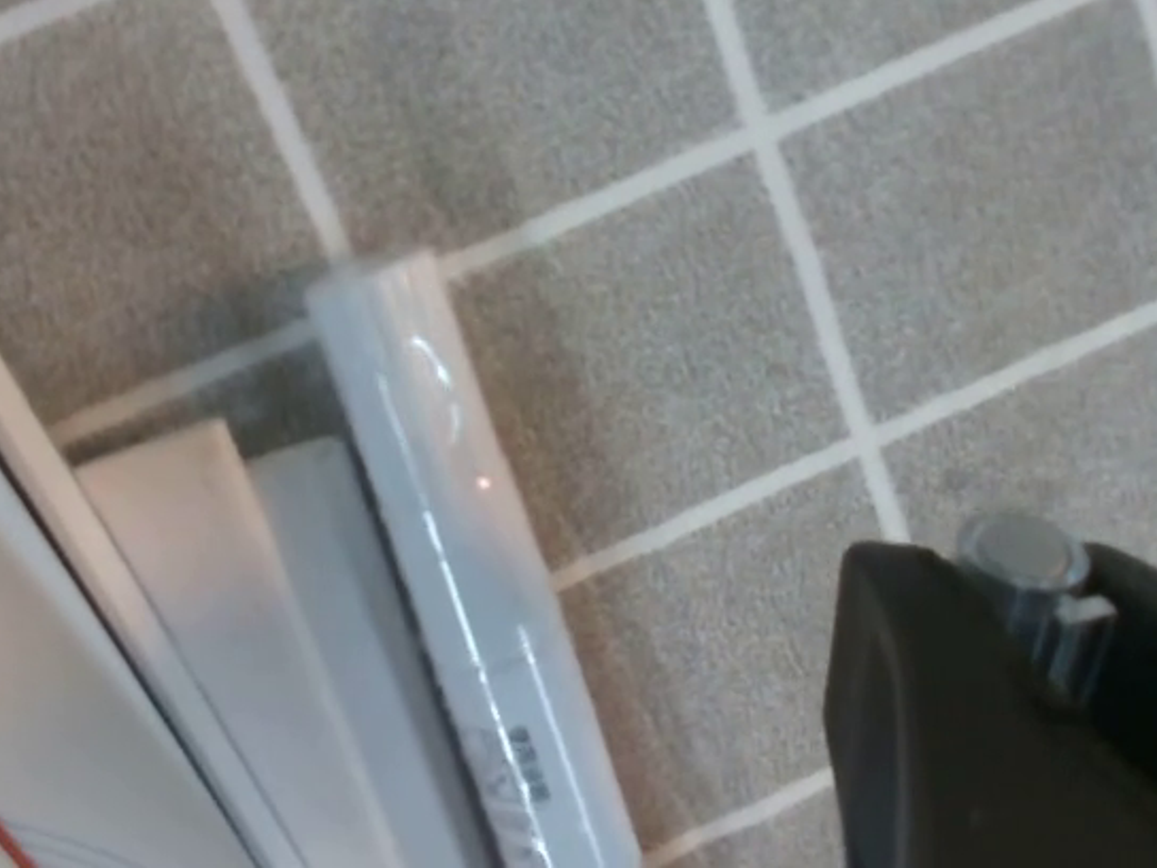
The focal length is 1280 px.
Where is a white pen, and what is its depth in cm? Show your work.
Location: (464, 573)
Edges: (412, 597), (539, 552)
Size in the image = sqrt((539 - 412)^2 + (597 - 552)^2) = 135 px
Actual size ≈ 1.5 cm
Distance = focal length * actual size / size in the image = 1280 * 1.5 / 135 = 14.2 cm
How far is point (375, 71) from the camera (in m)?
0.134
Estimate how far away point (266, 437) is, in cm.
13.9
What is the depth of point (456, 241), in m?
0.138
